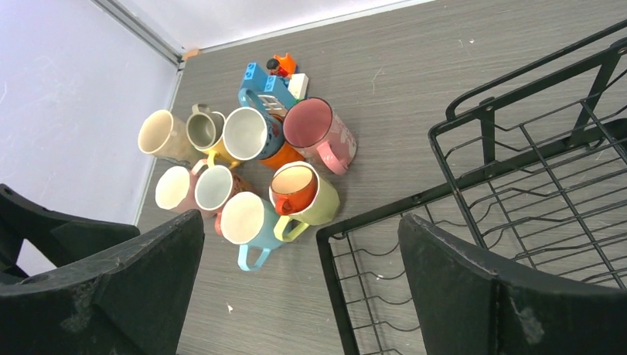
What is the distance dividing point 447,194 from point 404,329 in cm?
19.6

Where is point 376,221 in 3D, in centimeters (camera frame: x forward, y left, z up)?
(50.9, -9.6, -6.7)

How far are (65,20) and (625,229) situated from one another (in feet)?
3.405

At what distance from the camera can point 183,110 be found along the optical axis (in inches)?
33.34

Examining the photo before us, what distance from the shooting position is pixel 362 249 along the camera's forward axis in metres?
0.510

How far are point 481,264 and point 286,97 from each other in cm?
55.7

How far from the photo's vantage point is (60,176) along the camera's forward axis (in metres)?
0.711

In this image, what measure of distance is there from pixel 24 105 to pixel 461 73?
0.830 m

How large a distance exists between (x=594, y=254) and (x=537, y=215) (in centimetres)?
6.9

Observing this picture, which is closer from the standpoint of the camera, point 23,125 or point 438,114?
point 438,114

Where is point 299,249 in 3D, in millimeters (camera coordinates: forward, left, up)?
(576, 24, -124)

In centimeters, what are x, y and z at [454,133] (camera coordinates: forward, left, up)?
(52.7, -22.1, 6.9)

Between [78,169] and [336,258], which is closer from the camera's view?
[336,258]

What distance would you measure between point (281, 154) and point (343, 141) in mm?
109

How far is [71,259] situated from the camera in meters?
0.311

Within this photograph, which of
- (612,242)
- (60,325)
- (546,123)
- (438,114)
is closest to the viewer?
(60,325)

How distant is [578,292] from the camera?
0.195ft

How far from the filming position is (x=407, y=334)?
1.456 feet

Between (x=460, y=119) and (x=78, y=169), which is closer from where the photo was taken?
(x=460, y=119)

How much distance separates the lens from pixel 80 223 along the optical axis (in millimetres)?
307

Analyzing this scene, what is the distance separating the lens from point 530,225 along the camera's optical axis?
0.428m

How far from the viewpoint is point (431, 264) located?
0.113 m

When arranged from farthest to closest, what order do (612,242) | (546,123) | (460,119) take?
(546,123) > (612,242) > (460,119)
